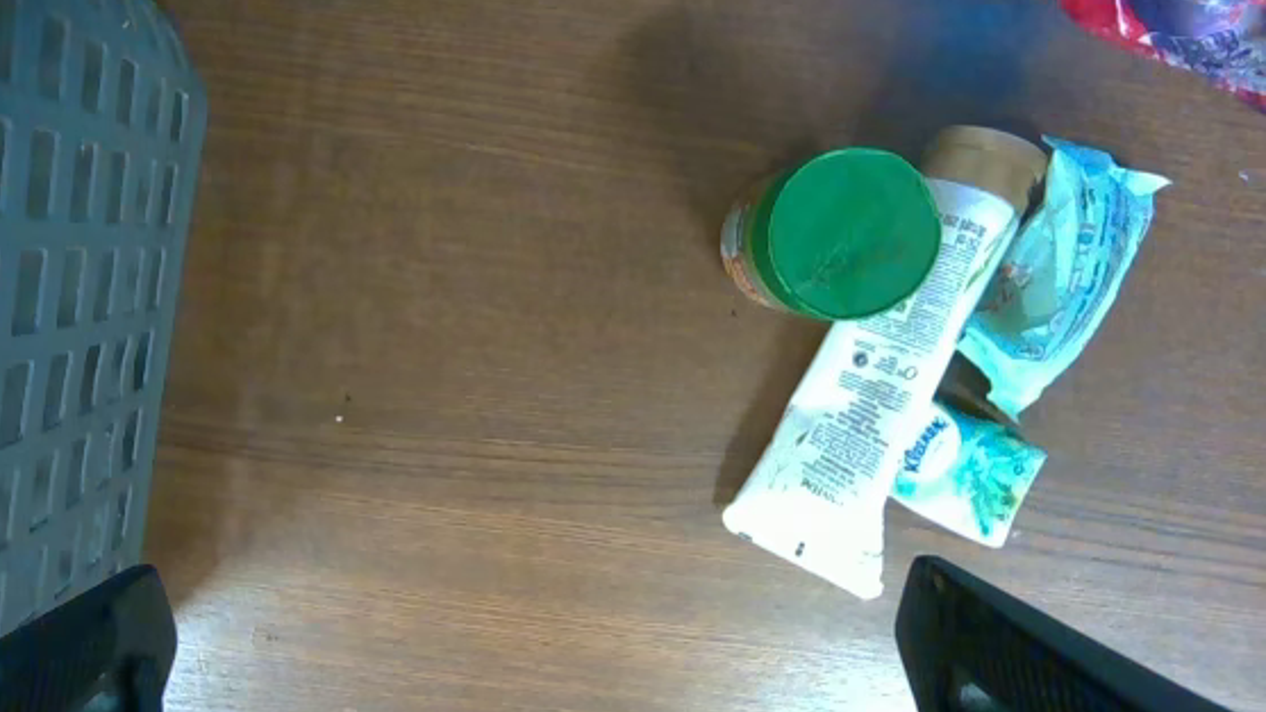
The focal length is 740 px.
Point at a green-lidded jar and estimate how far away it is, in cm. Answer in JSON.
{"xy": [835, 228], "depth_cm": 27.7}
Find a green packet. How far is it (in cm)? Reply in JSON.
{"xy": [971, 465], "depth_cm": 33.8}
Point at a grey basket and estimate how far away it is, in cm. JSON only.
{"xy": [10, 94], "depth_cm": 20.3}
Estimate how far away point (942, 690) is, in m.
0.09
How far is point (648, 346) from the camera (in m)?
0.37
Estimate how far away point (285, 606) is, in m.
0.39
